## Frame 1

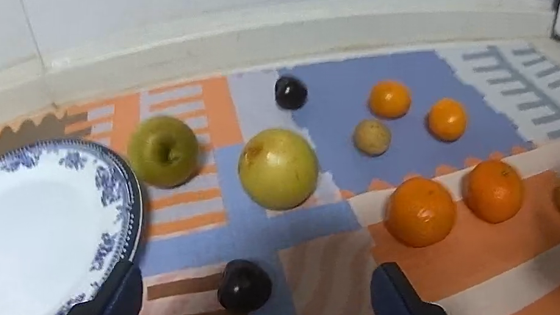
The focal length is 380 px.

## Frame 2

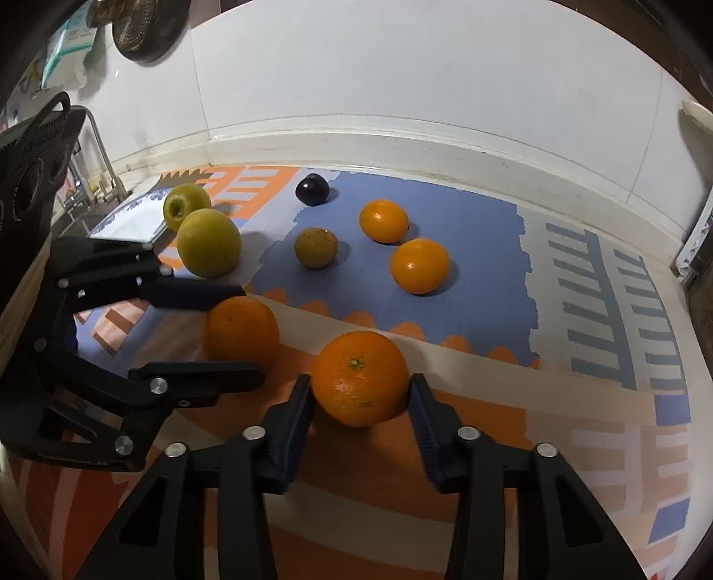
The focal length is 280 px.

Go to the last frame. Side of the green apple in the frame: left.
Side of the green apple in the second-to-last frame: left.
